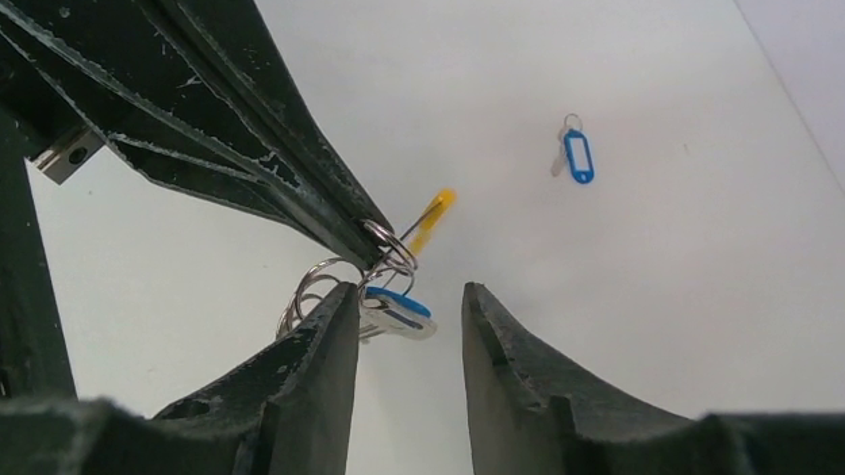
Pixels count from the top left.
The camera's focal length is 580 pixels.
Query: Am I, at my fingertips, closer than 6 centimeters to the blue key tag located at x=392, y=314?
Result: yes
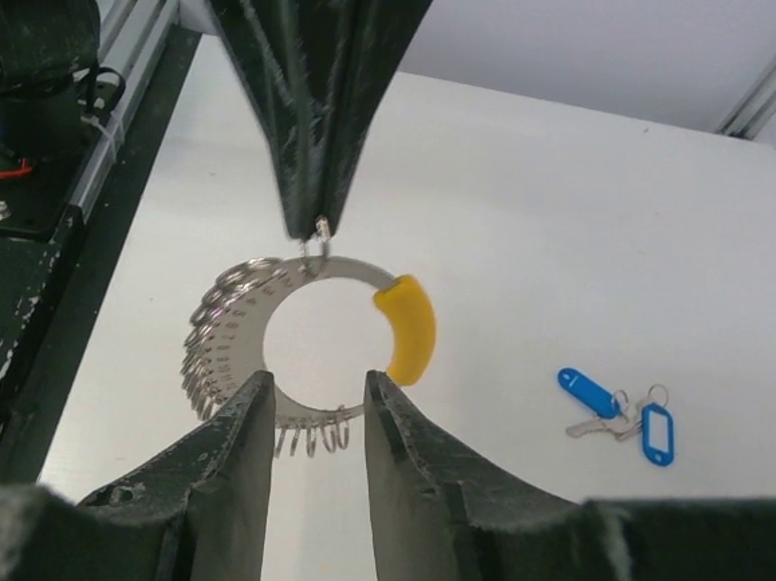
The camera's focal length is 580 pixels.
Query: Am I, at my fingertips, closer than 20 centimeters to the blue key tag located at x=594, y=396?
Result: no
